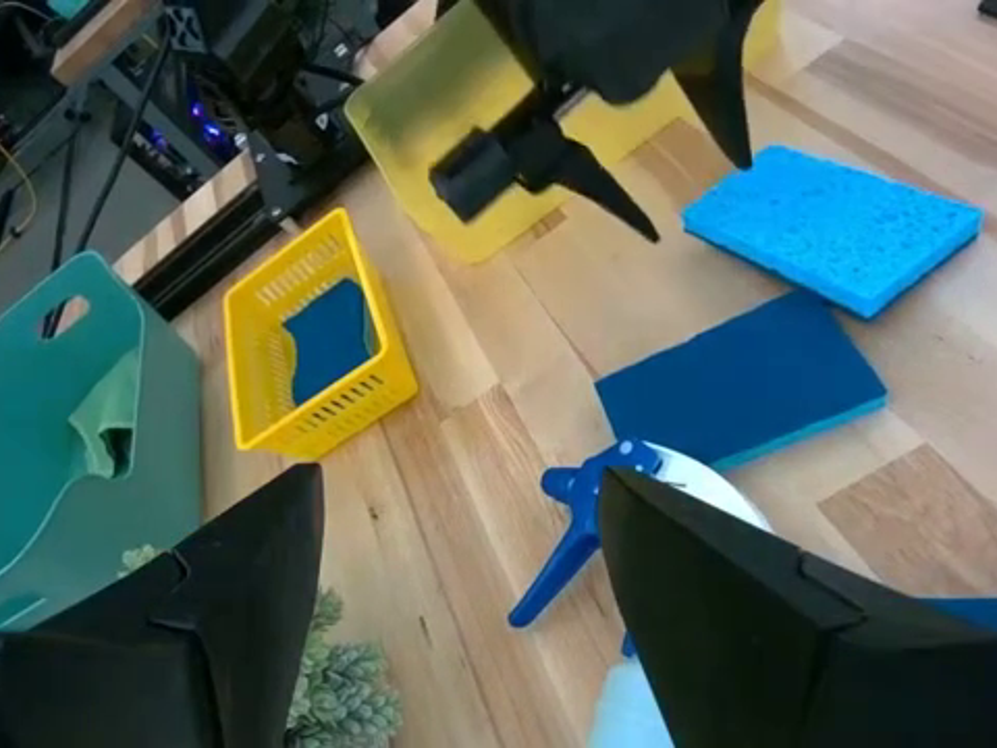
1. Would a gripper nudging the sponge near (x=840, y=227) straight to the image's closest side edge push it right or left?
right
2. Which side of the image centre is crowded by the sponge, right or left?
right
